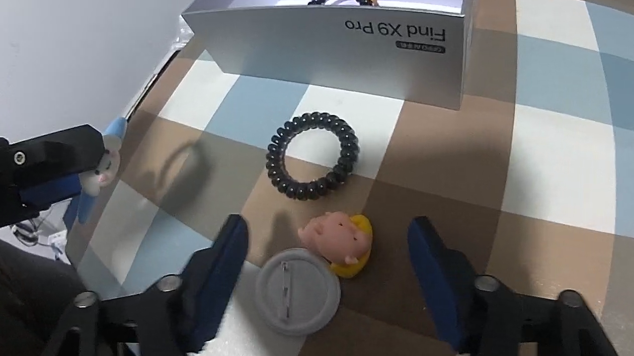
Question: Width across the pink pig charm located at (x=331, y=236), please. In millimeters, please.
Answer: 19

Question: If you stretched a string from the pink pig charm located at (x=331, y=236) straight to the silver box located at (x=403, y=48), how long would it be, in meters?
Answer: 0.089

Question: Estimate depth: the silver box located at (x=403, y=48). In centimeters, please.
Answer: 13.7

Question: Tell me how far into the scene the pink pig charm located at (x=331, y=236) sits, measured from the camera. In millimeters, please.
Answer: 119

